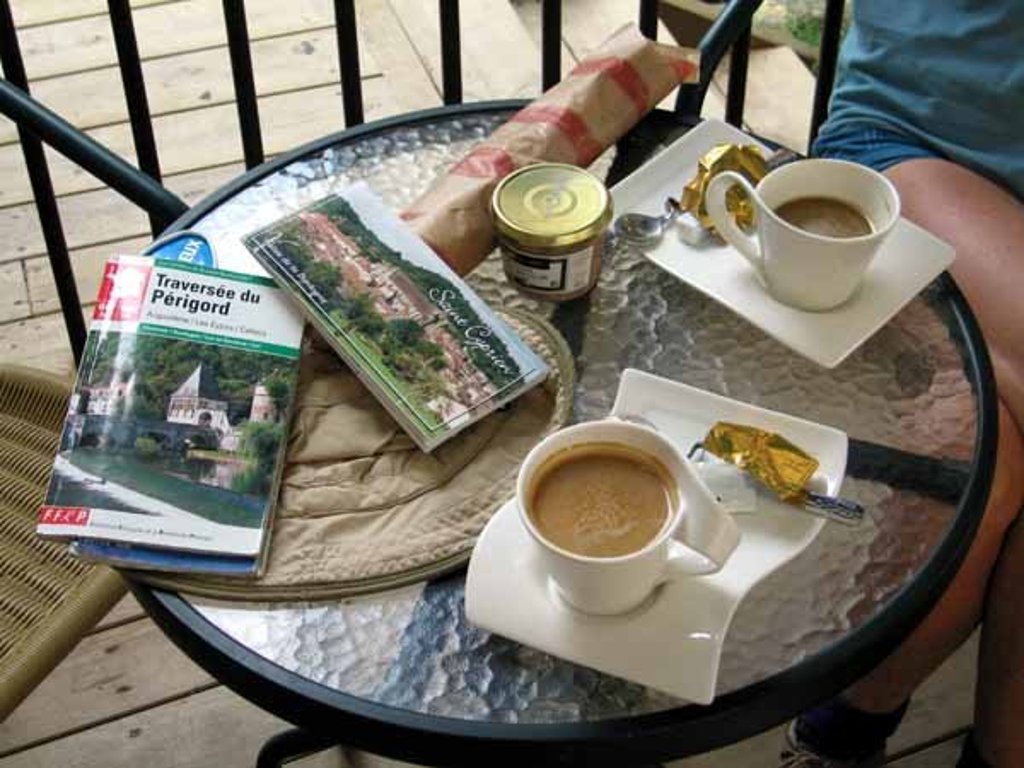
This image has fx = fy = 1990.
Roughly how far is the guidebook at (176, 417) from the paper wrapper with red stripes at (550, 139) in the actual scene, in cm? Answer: They're about 33.9 centimetres apart.
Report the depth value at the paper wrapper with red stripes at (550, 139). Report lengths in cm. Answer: The depth is 137.9 centimetres.
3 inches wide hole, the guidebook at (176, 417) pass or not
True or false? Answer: False
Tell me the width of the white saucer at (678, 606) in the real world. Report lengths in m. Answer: I'd estimate 0.175 metres.
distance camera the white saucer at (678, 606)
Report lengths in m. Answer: It's about 1.135 metres away.
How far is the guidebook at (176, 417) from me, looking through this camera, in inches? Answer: It's 48.1 inches away.
